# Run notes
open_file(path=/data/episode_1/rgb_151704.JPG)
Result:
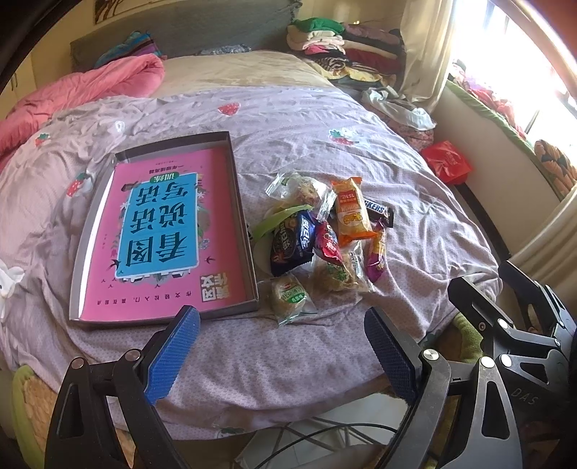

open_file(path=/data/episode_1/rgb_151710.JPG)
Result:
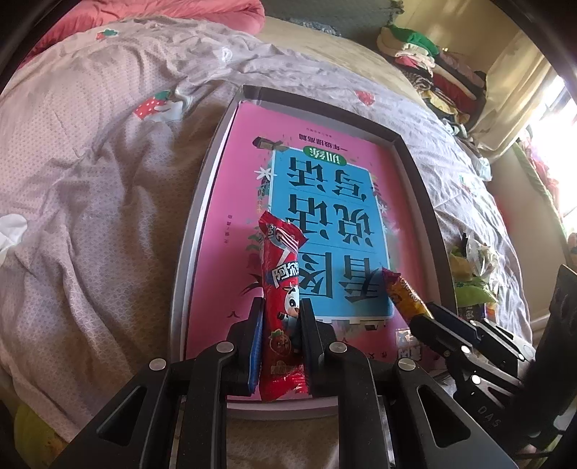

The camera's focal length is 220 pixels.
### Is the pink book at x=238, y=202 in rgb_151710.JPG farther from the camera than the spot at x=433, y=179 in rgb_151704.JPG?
no

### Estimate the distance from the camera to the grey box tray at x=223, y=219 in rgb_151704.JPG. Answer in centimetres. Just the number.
27.9

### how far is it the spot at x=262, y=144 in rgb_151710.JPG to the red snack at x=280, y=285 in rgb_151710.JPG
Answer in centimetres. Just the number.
15.5

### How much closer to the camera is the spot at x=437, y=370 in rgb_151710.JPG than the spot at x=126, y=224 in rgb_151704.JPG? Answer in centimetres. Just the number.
10.5

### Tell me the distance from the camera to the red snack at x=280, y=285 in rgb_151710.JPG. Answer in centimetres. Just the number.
11.9

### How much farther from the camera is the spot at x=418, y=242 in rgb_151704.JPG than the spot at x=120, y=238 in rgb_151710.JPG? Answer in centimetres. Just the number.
16.4

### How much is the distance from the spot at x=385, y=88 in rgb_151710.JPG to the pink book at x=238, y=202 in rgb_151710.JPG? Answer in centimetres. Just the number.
64.5

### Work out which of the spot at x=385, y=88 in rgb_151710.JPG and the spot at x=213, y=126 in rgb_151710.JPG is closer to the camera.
spot at x=213, y=126 in rgb_151710.JPG

